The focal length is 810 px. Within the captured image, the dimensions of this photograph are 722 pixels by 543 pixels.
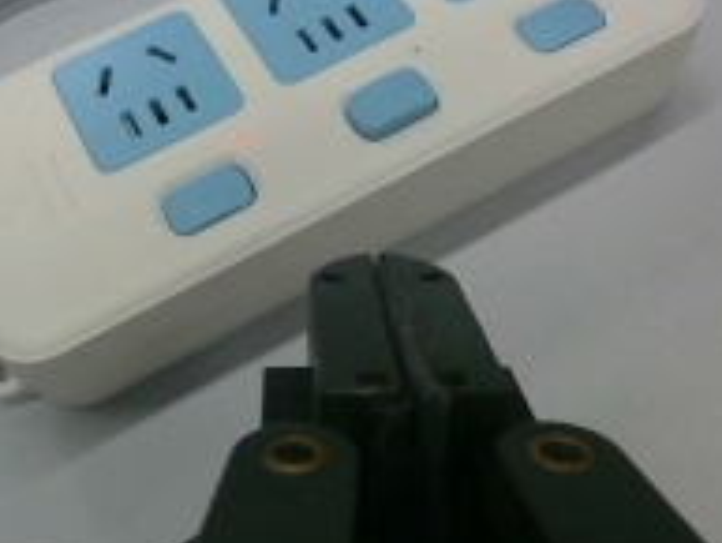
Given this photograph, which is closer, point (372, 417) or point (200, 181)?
point (372, 417)

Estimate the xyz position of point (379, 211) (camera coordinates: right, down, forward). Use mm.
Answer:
(4, -12, 168)

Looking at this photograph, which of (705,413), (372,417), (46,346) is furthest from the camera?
(705,413)

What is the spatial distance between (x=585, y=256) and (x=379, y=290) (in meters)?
0.091

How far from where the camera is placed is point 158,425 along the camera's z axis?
170 millimetres

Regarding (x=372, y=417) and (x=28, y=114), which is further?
(x=28, y=114)

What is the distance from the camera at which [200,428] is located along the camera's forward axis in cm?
16.9

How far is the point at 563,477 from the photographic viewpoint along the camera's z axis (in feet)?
0.228

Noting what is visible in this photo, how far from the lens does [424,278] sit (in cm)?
11.1

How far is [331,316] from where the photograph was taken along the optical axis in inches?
3.74

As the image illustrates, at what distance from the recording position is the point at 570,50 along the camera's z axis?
0.570ft

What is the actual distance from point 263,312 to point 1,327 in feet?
0.177

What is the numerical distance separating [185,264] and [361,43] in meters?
0.063

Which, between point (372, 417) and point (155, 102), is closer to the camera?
point (372, 417)

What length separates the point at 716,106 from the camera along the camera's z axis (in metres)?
0.204

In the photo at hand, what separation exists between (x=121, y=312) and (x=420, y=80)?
0.251 feet

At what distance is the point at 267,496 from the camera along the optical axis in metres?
0.065

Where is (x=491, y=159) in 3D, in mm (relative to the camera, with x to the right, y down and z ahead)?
(28, -24, 176)

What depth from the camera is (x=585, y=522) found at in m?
0.064

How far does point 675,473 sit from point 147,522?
0.344ft

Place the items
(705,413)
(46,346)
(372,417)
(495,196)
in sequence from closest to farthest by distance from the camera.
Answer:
(372,417), (46,346), (705,413), (495,196)

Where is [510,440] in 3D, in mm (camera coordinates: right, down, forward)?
(13, 15, 75)

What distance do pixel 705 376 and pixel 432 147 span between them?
0.074 metres
